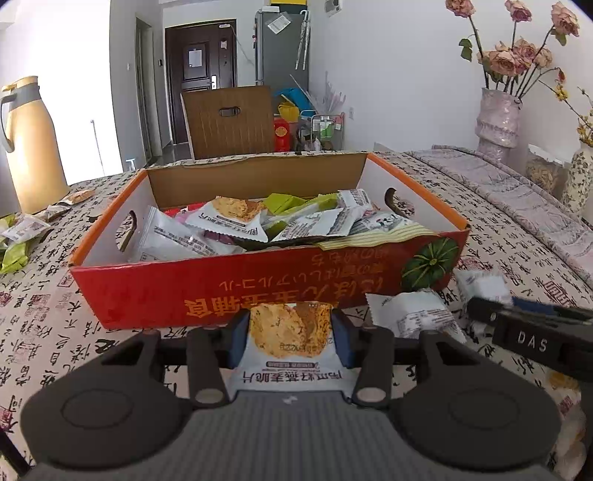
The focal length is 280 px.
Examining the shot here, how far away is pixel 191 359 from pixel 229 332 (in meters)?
0.026

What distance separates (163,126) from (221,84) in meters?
1.180

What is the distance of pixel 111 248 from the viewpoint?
22.1 centimetres

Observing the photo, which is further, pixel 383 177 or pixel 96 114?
pixel 96 114

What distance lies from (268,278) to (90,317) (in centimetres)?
18.0

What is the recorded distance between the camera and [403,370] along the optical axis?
171 mm

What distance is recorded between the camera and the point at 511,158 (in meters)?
0.578

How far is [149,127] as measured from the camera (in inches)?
124.54

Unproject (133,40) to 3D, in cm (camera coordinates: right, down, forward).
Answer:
(-183.8, -240.2, 212.8)

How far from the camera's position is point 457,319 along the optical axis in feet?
0.680

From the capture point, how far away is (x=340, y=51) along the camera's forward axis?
1.723 m

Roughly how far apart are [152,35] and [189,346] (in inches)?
175.24

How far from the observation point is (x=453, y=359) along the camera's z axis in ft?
0.248

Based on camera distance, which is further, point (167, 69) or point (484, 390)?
point (167, 69)

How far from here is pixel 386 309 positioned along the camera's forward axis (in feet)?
0.639

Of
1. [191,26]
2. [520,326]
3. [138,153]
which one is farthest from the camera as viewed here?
[191,26]

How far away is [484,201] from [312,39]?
2734mm

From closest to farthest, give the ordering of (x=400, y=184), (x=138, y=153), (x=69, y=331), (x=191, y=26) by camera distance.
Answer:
(x=69, y=331), (x=400, y=184), (x=138, y=153), (x=191, y=26)

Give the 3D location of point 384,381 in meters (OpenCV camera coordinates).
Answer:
(0.025, 0.035, 0.064)

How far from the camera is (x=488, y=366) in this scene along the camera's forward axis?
6.1 centimetres

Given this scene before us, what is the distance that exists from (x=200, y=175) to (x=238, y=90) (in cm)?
89.4

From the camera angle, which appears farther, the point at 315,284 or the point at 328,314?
the point at 315,284

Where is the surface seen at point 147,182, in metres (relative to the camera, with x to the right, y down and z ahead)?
(-0.197, -0.089, 0.335)
